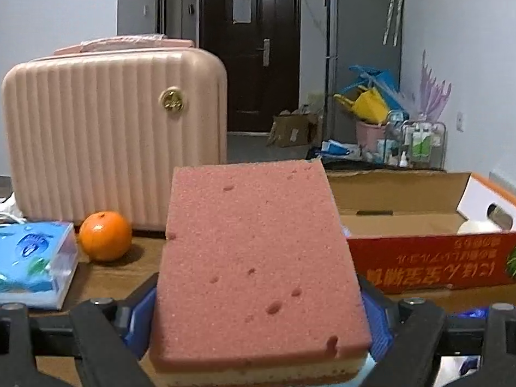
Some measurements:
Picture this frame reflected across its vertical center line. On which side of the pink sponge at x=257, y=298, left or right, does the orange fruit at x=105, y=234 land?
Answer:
right
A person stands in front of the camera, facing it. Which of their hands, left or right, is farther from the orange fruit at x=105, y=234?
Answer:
left
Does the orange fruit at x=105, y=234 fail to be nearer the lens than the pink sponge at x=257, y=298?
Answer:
yes
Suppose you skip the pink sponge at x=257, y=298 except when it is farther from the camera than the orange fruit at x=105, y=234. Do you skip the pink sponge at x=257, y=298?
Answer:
yes
